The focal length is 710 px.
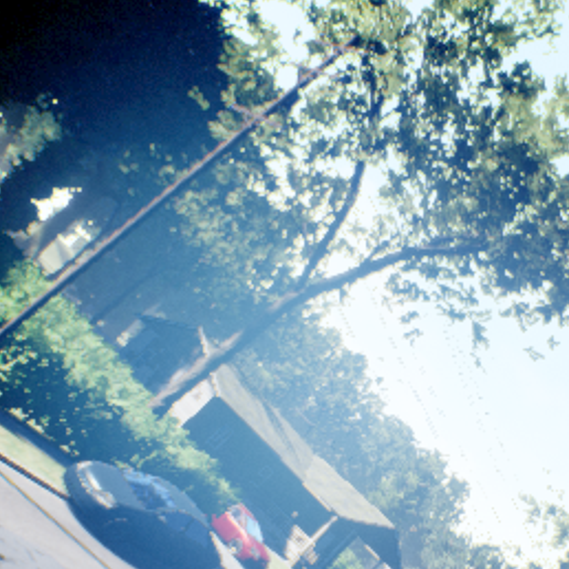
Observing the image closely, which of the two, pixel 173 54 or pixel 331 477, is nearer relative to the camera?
pixel 331 477

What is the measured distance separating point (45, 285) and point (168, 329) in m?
10.7

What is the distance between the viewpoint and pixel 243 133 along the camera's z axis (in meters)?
16.8

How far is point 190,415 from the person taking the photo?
4230 centimetres

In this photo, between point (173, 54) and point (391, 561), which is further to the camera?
point (173, 54)

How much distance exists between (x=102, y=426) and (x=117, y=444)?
2.17 feet

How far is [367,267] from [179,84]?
33681 mm

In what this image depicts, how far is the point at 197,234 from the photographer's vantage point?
8137 cm

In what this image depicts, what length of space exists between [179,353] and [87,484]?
3024cm

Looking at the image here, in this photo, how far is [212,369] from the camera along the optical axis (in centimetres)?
2451

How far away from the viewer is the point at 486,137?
68.4 feet

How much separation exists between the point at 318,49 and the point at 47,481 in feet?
48.5

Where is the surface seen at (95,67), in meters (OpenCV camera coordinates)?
(-12.42, -14.56, 57.45)

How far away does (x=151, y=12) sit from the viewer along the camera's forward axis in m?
58.2

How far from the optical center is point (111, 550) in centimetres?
1631

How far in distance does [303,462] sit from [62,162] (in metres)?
42.2

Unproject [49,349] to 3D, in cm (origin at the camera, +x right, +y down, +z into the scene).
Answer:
(-581, 190, 1975)

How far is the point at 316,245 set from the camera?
25.6m

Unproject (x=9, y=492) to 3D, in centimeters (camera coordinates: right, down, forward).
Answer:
(-517, 417, 1449)

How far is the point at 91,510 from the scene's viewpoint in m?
16.3
